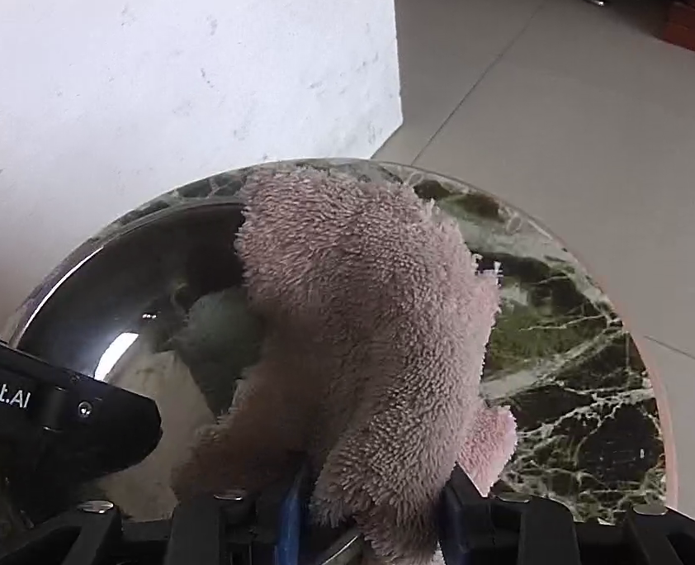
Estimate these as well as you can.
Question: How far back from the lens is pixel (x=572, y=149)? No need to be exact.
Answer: ~1.07 m

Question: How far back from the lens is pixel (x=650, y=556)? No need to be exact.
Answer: ~0.07 m

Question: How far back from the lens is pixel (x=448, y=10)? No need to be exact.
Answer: ~1.45 m

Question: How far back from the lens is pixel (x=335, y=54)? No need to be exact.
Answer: ~0.87 m

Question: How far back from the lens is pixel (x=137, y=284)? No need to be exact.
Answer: ~0.17 m

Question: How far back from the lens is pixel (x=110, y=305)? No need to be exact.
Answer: ~0.17 m

